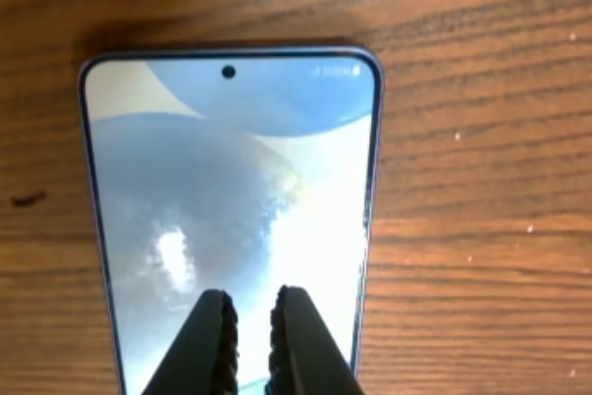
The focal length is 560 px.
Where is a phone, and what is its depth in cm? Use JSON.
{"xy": [231, 130], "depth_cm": 14.2}
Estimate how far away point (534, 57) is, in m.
0.142
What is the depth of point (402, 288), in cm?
17.2
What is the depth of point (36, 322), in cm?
17.5
